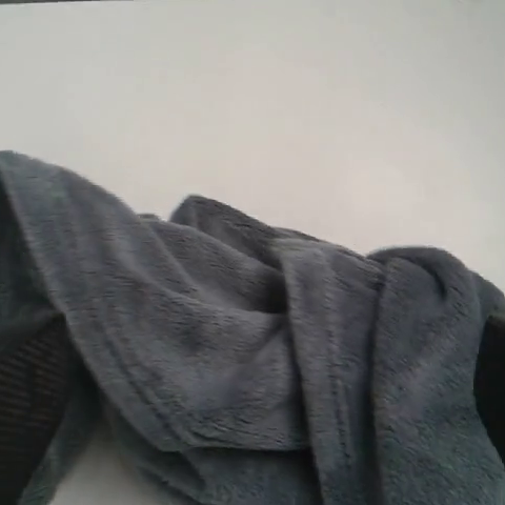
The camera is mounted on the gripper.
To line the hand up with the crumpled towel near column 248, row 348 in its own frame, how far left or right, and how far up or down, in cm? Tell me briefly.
Move 0.9 cm left and 6.0 cm down.
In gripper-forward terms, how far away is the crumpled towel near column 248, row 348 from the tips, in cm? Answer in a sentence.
The remaining forward travel before the fingers are even with the crumpled towel near column 248, row 348 is 10.4 cm.
